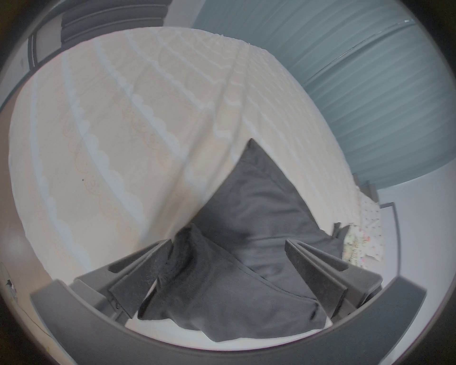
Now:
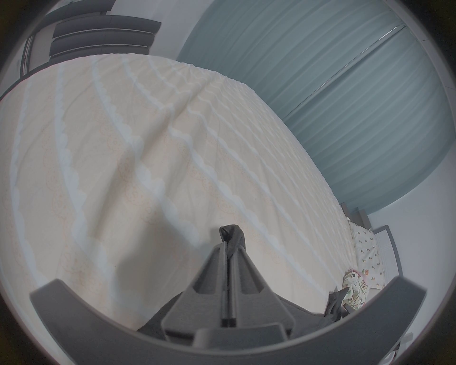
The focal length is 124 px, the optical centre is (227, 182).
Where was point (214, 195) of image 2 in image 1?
[259, 117]
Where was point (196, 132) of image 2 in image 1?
[244, 84]
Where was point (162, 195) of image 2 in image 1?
[237, 109]
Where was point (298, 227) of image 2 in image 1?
[309, 157]
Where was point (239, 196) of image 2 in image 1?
[271, 122]
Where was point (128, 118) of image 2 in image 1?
[205, 72]
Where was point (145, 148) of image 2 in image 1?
[225, 87]
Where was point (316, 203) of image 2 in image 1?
[325, 153]
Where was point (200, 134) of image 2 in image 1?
[246, 86]
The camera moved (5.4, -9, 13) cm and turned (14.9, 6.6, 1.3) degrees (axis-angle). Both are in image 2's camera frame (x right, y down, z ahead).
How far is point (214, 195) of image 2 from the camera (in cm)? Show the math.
In image 1: (259, 117)
Lens distortion: too large to triangulate
Depth ≈ 15.3 cm
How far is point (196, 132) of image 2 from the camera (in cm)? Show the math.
In image 1: (244, 84)
Lens distortion: too large to triangulate
Depth ≈ 18.7 cm
